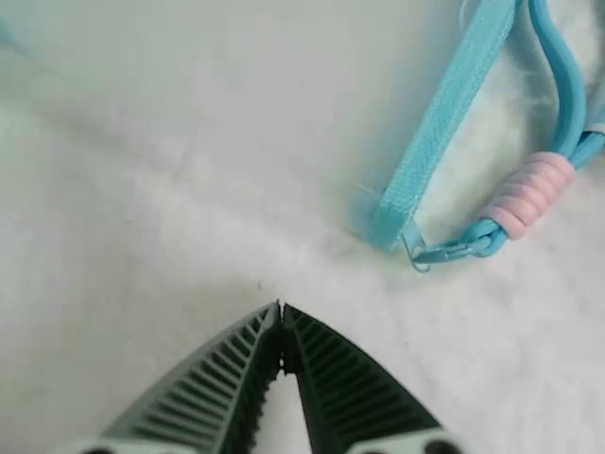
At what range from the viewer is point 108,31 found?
0.20 meters

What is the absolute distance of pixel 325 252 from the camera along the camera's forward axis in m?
0.17

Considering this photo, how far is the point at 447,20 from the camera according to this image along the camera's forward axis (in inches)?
7.29

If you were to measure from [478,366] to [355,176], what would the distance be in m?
0.09

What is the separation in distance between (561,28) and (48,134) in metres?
0.22

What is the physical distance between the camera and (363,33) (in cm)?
18.8

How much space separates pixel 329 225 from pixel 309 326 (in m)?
0.06

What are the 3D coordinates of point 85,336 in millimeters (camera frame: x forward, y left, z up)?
(174, 83, -46)

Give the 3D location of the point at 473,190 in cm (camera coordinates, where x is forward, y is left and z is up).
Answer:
(17.1, -7.2, 1.2)

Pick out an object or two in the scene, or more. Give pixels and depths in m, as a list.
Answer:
- pink bead (534, 194): 0.149 m

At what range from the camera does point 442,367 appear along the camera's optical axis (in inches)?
6.28

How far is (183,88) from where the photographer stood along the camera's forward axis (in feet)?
0.63

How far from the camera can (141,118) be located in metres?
0.19

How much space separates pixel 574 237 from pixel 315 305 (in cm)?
10.0

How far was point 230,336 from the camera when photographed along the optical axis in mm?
110
